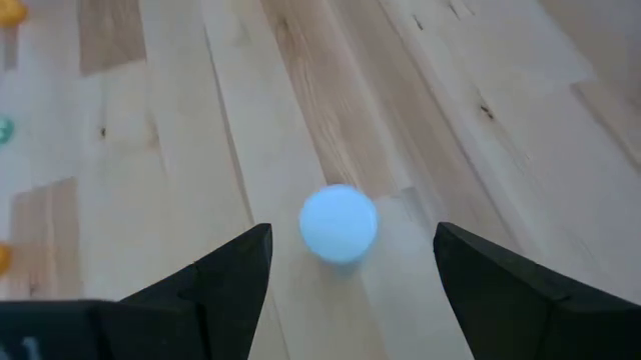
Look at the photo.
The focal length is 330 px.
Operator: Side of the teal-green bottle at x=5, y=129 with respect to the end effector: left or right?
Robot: Left
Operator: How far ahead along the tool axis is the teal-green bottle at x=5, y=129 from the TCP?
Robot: 10.6 cm
